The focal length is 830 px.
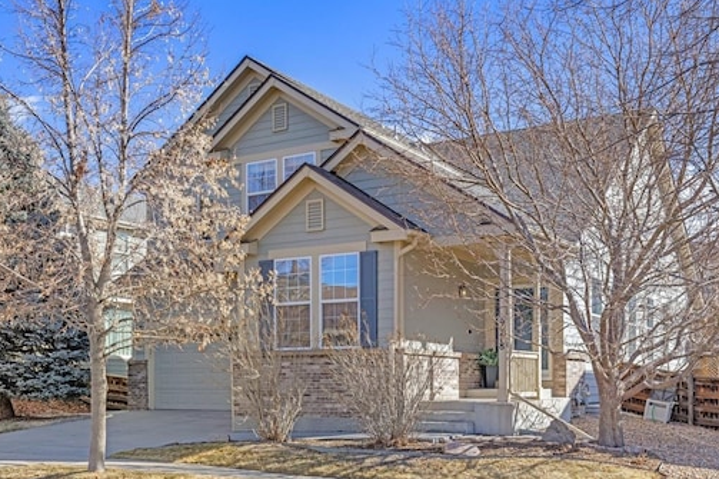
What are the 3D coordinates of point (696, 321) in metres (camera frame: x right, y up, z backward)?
(4.96, -1.20, -12.41)

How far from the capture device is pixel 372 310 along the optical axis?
16.7 metres

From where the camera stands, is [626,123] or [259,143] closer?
[626,123]

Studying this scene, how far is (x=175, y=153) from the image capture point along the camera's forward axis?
11740 mm

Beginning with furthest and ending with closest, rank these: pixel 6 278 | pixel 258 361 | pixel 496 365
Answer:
pixel 496 365 > pixel 258 361 > pixel 6 278

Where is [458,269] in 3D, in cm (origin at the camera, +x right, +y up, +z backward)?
(220, -67, -1870)

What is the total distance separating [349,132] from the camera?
1963cm

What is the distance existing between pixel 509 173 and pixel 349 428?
237 inches

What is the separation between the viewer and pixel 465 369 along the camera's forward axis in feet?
59.7

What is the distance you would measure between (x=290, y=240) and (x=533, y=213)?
618 centimetres

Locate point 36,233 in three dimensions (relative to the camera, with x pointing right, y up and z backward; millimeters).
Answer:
(-4809, 85, -12315)

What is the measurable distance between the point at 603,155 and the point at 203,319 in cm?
649

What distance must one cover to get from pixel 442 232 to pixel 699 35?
24.7 ft

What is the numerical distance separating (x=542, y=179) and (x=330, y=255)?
5.15 metres

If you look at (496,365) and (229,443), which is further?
(496,365)

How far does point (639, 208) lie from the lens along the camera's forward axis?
1297 centimetres

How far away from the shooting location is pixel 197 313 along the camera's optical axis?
13.2 m

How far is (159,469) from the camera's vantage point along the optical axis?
1216cm

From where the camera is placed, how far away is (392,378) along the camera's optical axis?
13098mm

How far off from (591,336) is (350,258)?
584 centimetres

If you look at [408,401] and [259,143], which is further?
[259,143]

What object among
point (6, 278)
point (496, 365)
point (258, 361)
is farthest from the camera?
point (496, 365)

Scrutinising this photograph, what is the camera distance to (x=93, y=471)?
38.0ft
